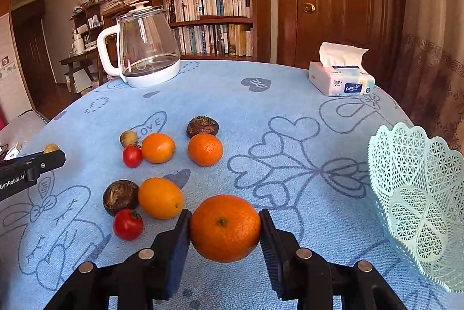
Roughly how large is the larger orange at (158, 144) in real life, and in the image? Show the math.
True span ≈ 3.6 cm
Edges: (158, 133), (158, 163)
Span in pixels = 163 − 133 = 30 px
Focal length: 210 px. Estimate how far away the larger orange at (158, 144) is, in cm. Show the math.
Depth = focal length × true span ÷ span in pixels = 210 × 3.6 ÷ 30 = 25.2 cm
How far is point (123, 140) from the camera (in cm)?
25.8
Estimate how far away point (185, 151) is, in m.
0.258
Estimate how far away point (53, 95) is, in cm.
279.1
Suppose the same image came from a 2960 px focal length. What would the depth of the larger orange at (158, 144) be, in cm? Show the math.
Depth = focal length × true span ÷ span in pixels = 2960 × 3.6 ÷ 30 = 355.2 cm
